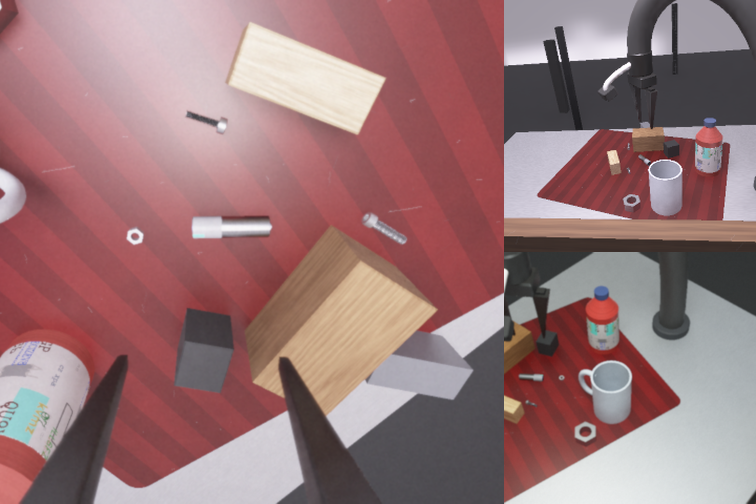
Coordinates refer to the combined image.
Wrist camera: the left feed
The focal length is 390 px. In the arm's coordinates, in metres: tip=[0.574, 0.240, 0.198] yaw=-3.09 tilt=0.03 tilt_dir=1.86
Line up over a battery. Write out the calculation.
Battery: pixel (231, 227)
Spot straight below the gripper: (204, 234)
Error right in the image ≈ 0.017 m
Error up in the image ≈ 0.005 m
Image right, in the arm's axes = (cos(yaw), sin(yaw)) = (cos(-3.09), sin(-3.09)) = (-0.999, -0.052)
Image up, in the arm's axes = (-sin(yaw), cos(yaw)) = (0.052, -0.999)
Move = error right * image right + error up * image up = 0.017 * (-0.999, -0.052) + 0.005 * (0.052, -0.999) = (-0.017, -0.006) m
Goal = tip + move = (0.574, 0.240) + (-0.017, -0.006) = (0.557, 0.234) m
Distance to move = sqrt((-0.017)^2 + (-0.006)^2) = 0.018 m
Lined up already (within 0.02 m)? 0.018 < 0.02, so yes
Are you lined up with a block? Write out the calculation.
Block: pixel (204, 351)
Spot straight below the gripper: (204, 234)
Error right in the image ≈ 0.000 m
Error up in the image ≈ -0.072 m
Image right, in the arm's axes = (cos(yaw), sin(yaw)) = (cos(-3.09), sin(-3.09)) = (-0.999, -0.052)
Image up, in the arm's axes = (-sin(yaw), cos(yaw)) = (0.052, -0.999)
Move = error right * image right + error up * image up = 0.000 * (-0.999, -0.052) + (-0.072) * (0.052, -0.999) = (-0.004, 0.072) m
Goal = tip + move = (0.574, 0.240) + (-0.004, 0.072) = (0.570, 0.312) m
Distance to move = sqrt((-0.004)^2 + 0.072^2) = 0.072 m
Lined up (within 0.02 m)? 0.072 >= 0.02, so no
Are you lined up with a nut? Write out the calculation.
Nut: pixel (134, 239)
Spot straight below the gripper: (204, 234)
Error right in the image ≈ -0.048 m
Error up in the image ≈ -0.010 m
Image right, in the arm's axes = (cos(yaw), sin(yaw)) = (cos(-3.09), sin(-3.09)) = (-0.999, -0.052)
Image up, in the arm's axes = (-sin(yaw), cos(yaw)) = (0.052, -0.999)
Move = error right * image right + error up * image up = -0.048 * (-0.999, -0.052) + (-0.010) * (0.052, -0.999) = (0.047, 0.012) m
Goal = tip + move = (0.574, 0.240) + (0.047, 0.012) = (0.621, 0.252) m
Distance to move = sqrt(0.047^2 + 0.012^2) = 0.049 m
Lined up (within 0.02 m)? 0.049 >= 0.02, so no
